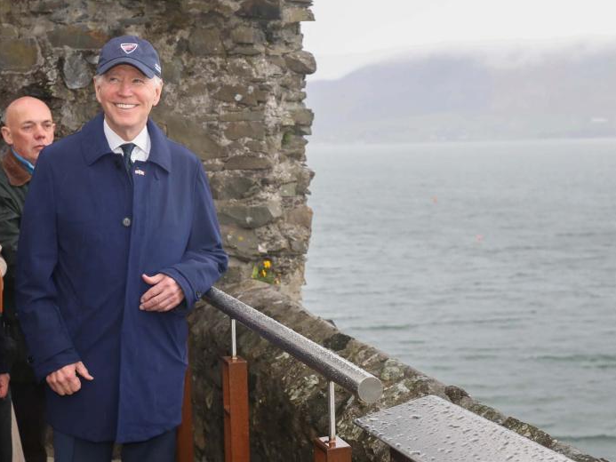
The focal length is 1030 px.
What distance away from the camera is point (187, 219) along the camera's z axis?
3.13m

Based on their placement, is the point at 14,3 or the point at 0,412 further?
the point at 14,3

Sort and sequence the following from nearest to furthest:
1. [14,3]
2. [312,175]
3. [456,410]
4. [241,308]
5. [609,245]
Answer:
[456,410]
[241,308]
[14,3]
[312,175]
[609,245]

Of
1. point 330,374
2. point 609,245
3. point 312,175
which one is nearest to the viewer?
point 330,374

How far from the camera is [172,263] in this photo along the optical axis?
10.0 feet

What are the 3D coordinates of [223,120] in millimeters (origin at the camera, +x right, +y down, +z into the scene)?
(-502, -658, 6111)

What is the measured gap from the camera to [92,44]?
18.7ft

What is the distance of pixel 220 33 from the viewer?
238 inches

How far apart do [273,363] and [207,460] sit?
3.49 feet

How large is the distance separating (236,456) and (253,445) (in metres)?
0.77

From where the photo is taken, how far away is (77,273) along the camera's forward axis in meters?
2.99

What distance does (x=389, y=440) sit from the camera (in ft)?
5.87

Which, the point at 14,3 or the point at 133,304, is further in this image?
the point at 14,3

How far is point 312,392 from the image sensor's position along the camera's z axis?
324 centimetres

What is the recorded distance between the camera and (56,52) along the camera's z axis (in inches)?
223

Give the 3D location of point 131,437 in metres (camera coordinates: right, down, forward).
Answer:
(-0.50, 0.59, 2.94)

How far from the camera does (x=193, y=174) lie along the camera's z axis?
316 centimetres

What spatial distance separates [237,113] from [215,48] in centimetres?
40

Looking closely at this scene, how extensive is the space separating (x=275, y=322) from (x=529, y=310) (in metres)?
31.9

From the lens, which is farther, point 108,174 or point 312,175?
point 312,175

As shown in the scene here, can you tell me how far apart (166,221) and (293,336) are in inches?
27.2

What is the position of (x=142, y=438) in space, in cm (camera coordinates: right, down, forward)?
(-47, 60, 296)

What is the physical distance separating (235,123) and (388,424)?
4.43 meters
